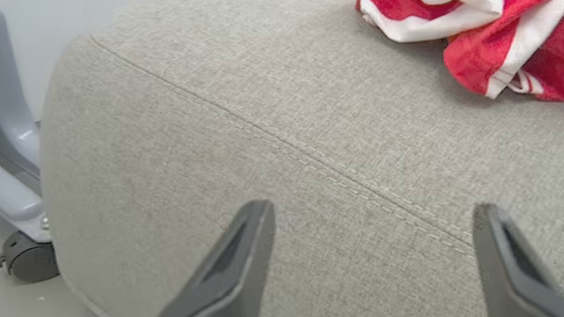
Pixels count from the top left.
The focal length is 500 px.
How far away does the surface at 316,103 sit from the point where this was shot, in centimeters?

28.0 cm.

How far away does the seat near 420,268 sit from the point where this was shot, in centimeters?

21.9 cm.

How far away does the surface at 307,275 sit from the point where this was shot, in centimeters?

24.8 cm.

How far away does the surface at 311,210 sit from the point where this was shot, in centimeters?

25.0 cm.

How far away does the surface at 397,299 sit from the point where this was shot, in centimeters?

22.2 cm.

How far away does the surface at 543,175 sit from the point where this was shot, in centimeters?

23.0 cm.

